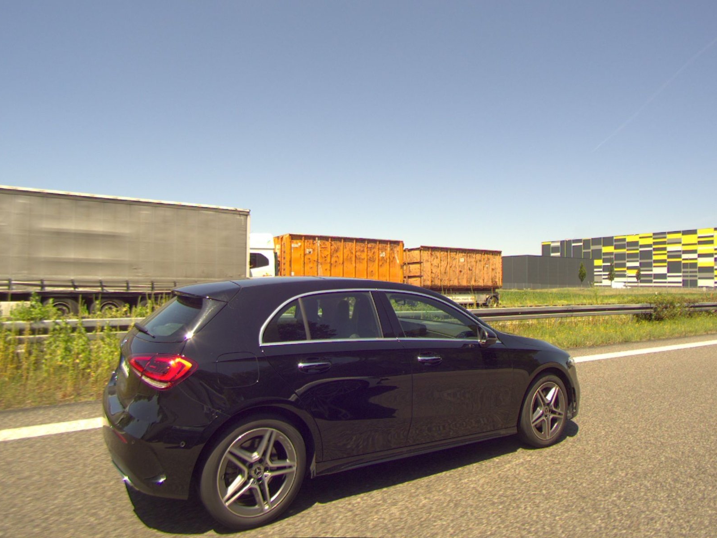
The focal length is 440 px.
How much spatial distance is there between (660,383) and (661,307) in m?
10.7

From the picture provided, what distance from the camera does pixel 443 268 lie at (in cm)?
2703

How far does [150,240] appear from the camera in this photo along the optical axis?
14.1m

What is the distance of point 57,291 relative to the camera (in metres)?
12.9

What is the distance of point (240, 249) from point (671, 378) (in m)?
12.8

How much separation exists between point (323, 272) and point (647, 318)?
1347cm

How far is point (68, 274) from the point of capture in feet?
42.0

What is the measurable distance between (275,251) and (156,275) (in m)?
4.28

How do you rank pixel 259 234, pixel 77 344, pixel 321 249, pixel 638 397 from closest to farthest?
pixel 77 344, pixel 638 397, pixel 259 234, pixel 321 249

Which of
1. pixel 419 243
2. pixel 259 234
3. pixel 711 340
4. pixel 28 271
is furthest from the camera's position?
pixel 419 243

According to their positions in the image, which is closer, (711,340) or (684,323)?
(711,340)

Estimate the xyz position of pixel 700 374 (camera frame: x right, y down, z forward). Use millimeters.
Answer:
(5394, 1601, 7278)

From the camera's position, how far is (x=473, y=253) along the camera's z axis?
28489 mm

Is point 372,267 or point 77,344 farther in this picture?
point 372,267

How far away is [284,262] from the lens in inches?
660

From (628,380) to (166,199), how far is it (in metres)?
13.5

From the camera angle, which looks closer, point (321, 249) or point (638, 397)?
point (638, 397)

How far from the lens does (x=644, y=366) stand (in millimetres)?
7764

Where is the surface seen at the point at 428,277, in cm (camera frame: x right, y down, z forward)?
(426, 48, 2725)

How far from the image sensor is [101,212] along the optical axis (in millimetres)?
13377

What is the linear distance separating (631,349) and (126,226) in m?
14.1

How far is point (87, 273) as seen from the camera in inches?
513

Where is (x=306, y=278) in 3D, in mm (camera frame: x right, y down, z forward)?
(-2667, 436, 22351)
